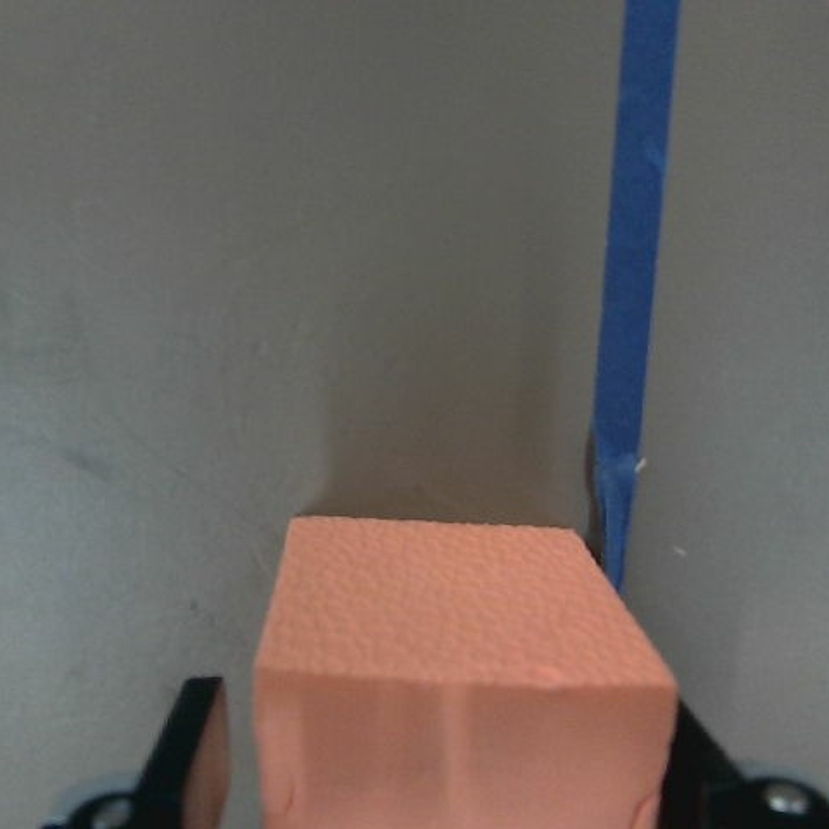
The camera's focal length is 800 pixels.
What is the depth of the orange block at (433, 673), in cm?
12.0
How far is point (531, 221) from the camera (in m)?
0.153
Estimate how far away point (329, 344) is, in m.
0.159
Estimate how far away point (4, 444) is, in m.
0.164
